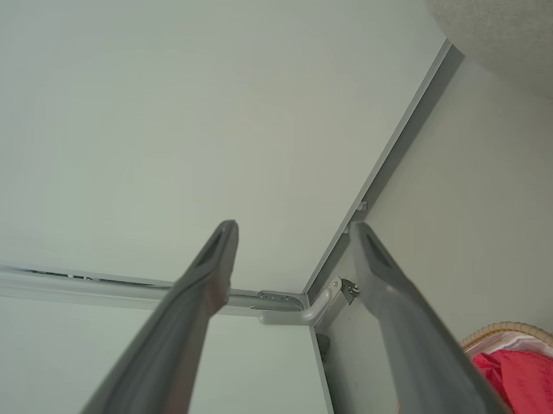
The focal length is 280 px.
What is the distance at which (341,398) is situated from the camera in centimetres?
80.6

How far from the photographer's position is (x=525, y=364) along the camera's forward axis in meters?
0.28

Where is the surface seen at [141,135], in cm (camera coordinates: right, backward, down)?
(-28.9, -61.2, -15.4)

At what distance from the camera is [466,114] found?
580 mm

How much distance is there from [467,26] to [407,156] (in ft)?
1.64

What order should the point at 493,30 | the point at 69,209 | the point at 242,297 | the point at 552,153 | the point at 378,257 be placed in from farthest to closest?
1. the point at 242,297
2. the point at 69,209
3. the point at 552,153
4. the point at 493,30
5. the point at 378,257

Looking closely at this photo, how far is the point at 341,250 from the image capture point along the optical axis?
951 millimetres

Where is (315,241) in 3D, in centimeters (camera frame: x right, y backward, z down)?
(12.1, -86.8, 10.8)

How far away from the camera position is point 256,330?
0.82 metres

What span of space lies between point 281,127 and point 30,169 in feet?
1.84

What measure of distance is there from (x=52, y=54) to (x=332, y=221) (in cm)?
72.6

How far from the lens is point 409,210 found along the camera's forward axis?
27.03 inches

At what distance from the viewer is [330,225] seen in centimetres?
83.4

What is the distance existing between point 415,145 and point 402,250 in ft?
0.89

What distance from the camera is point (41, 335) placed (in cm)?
62.6

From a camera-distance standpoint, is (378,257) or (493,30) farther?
(493,30)

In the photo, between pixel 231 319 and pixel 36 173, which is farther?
pixel 231 319

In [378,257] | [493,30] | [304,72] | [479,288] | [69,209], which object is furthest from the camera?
[69,209]

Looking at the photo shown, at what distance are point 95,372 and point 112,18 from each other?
0.71 m

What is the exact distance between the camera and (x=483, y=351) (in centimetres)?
33.2

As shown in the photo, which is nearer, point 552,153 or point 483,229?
point 552,153

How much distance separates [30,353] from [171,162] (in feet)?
1.66

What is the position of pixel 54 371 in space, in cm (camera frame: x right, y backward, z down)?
(-46.4, -58.2, 34.4)
